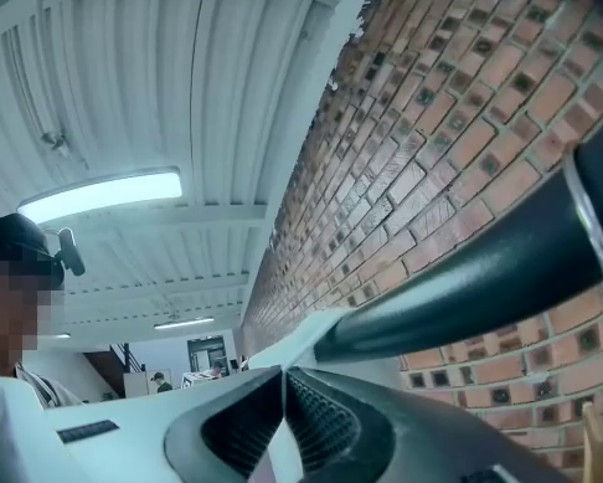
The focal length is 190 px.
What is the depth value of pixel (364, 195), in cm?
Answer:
61.5 cm.
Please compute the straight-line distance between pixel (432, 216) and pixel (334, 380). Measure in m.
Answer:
0.465 m.
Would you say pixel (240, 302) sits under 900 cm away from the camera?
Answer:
Yes.
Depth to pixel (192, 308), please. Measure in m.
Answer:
3.378 m.
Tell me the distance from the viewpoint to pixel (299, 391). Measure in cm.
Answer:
7.9 cm.
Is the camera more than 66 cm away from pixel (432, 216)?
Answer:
No.
